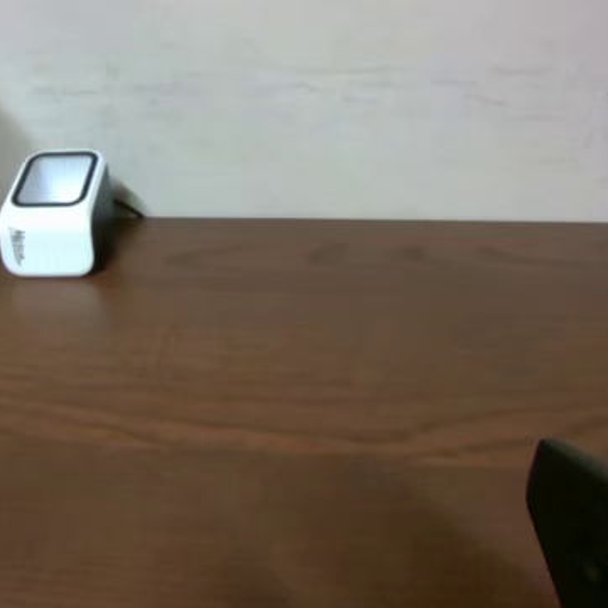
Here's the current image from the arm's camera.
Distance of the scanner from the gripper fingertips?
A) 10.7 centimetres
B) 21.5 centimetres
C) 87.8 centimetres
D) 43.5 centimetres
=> D) 43.5 centimetres
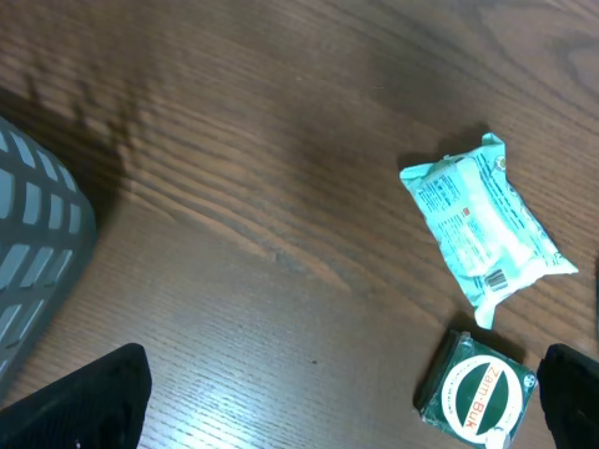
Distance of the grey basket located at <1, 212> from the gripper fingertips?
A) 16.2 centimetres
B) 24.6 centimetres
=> A) 16.2 centimetres
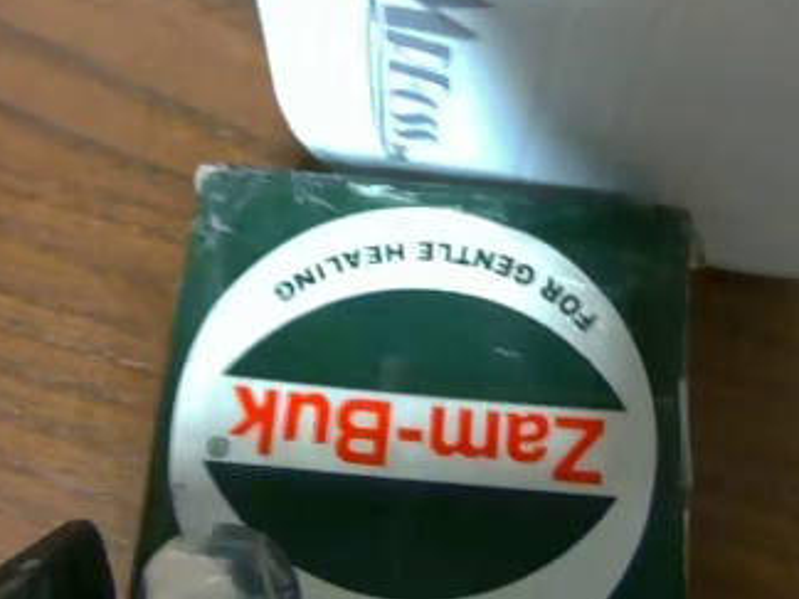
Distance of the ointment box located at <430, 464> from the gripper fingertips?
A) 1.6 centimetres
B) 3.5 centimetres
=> A) 1.6 centimetres
